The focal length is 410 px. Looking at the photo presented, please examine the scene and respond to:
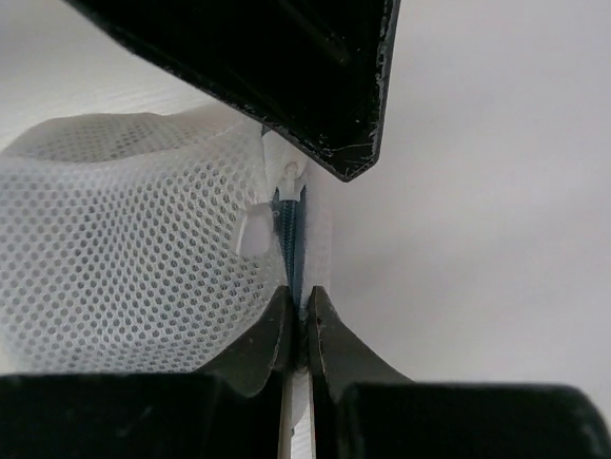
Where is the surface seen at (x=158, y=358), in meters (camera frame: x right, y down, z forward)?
(-0.055, 0.049, 0.155)

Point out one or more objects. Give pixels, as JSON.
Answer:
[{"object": "mesh dome", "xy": [113, 247]}]

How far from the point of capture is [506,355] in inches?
13.12

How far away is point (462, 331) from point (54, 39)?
392mm

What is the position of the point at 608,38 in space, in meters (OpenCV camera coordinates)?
(0.283, -0.178, 0.382)

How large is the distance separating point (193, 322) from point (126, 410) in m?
0.127

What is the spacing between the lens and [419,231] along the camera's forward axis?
1.101 ft

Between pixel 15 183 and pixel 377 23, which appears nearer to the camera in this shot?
pixel 377 23

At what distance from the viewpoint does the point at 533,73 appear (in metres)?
0.367

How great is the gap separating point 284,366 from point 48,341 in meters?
0.121

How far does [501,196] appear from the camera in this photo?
1.146 feet

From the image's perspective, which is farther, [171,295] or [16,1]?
[16,1]

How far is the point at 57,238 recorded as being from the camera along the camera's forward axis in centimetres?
16.3

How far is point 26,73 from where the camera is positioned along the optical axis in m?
0.312

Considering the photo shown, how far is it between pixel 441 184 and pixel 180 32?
299 mm

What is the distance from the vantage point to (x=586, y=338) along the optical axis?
0.344 metres

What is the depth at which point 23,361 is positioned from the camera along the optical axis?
0.153 metres

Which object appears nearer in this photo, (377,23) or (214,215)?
(377,23)
